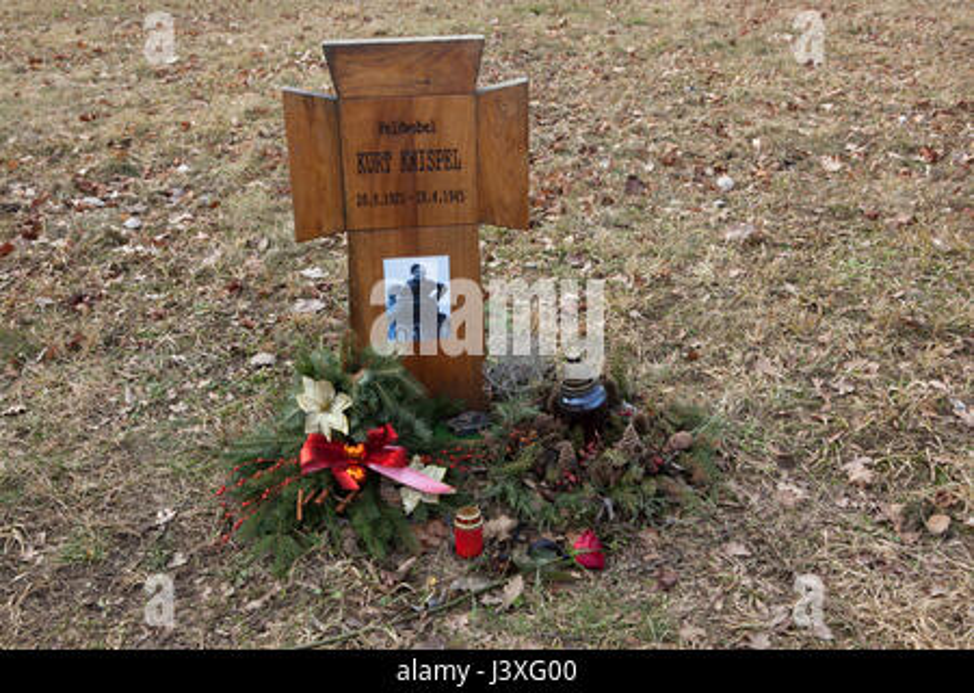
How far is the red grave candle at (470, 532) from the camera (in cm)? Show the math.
Endpoints: (468, 505), (467, 559)
Real size ≈ 20.0 cm
Size in pixels = √((468 − 467)² + (559 − 505)²) = 54 px
Focal length ≈ 820 px
Depth = focal length × real size ÷ size in pixels = 820 × 20.0 ÷ 54 = 303.7 cm
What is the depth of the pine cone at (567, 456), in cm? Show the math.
Endpoints: (565, 440), (566, 472)
Real size ≈ 12.9 cm
Size in pixels = √((566 − 565)² + (472 − 440)²) = 32 px
Depth = focal length × real size ÷ size in pixels = 820 × 12.9 ÷ 32 = 330.6 cm
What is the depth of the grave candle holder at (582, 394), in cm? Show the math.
Endpoints: (583, 360), (583, 426)
Real size ≈ 27.4 cm
Size in pixels = 426 − 360 = 66 px
Depth = focal length × real size ÷ size in pixels = 820 × 27.4 ÷ 66 = 340.4 cm
